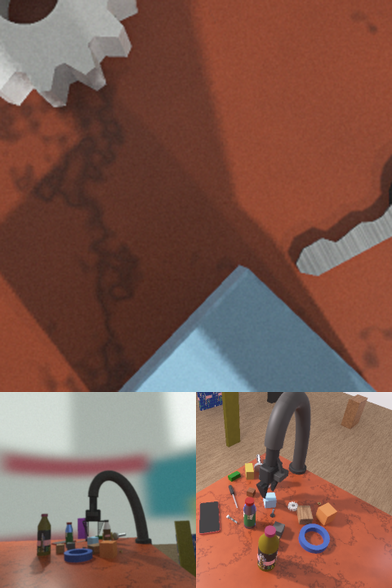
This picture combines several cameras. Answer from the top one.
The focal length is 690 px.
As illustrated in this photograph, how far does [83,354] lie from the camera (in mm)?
156

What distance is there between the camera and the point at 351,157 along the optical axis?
0.158 metres

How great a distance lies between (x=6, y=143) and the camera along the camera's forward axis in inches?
6.31

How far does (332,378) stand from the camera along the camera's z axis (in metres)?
0.110

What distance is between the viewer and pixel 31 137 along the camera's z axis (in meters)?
0.160
